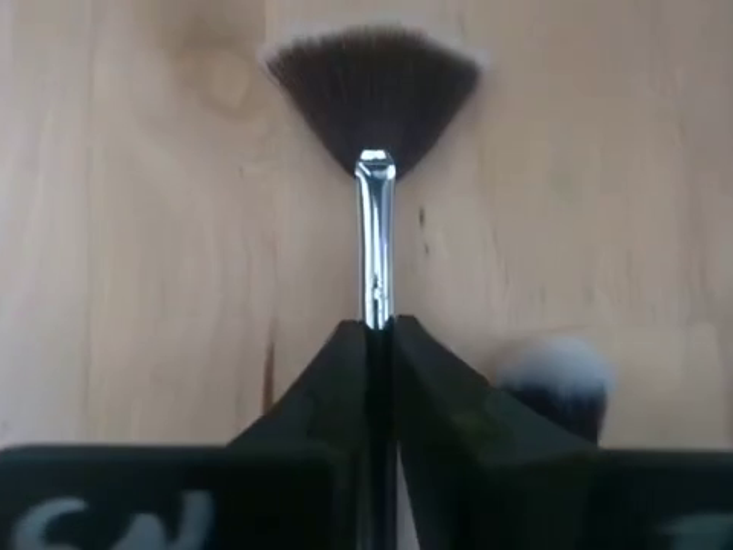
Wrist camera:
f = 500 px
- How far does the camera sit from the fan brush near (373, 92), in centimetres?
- 11.0 cm
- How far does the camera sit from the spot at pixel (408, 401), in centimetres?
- 8.7 cm
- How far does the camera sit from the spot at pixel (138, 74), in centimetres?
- 11.3 cm
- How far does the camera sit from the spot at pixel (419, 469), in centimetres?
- 8.3 cm
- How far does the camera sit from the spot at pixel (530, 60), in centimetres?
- 11.8 cm
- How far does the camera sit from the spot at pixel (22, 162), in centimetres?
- 11.0 cm
